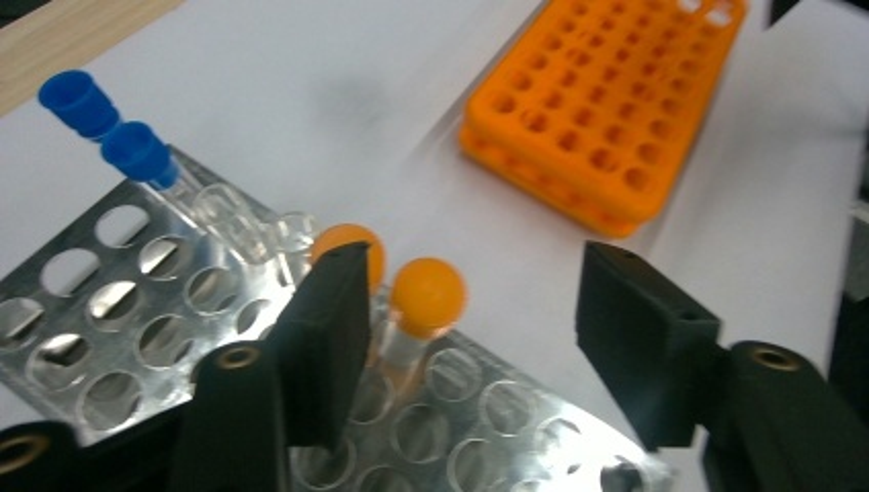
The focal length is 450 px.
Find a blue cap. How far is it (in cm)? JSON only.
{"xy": [74, 97], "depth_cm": 13.6}
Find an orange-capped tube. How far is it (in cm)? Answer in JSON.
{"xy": [429, 294], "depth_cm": 12.0}
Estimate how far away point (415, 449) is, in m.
0.153
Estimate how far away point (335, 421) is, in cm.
7.1
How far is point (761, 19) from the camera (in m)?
0.403
